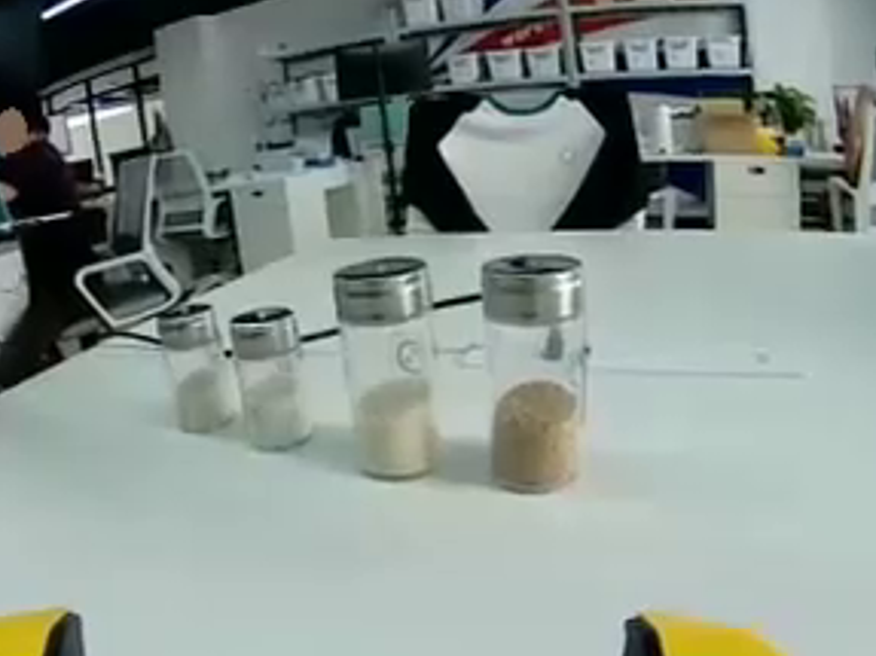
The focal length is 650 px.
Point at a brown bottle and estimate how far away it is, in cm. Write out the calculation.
Position in the image: (532, 376)
Edge pixels: (492, 375), (584, 370)
Size in the image = sqrt((584 - 492)^2 + (375 - 370)^2) = 92 px
Physical size: about 5.0 cm
Distance = focal length * physical size / size in the image = 650 * 5.0 / 92 = 35.3 cm
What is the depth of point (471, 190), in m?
1.217
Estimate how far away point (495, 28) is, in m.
4.833
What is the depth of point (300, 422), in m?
0.443
